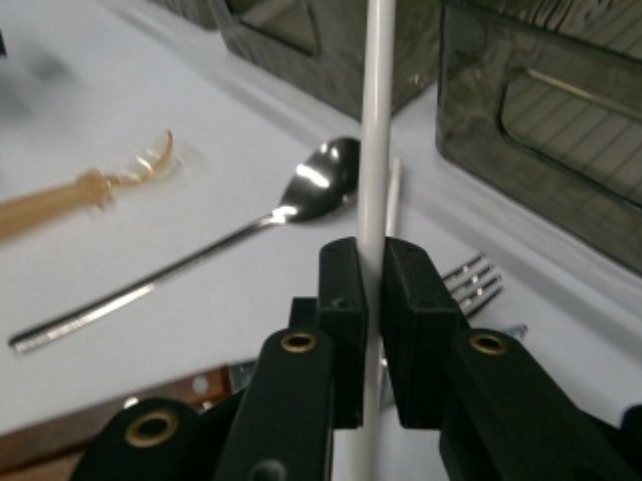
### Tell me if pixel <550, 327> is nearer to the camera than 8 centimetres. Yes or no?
no

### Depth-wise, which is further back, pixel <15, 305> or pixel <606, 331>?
Looks like pixel <15, 305>.

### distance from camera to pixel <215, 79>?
It's about 29.0 centimetres away.

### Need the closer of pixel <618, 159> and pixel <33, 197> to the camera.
Pretty sure it's pixel <618, 159>.

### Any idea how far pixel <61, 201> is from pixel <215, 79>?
Approximately 12.4 centimetres.

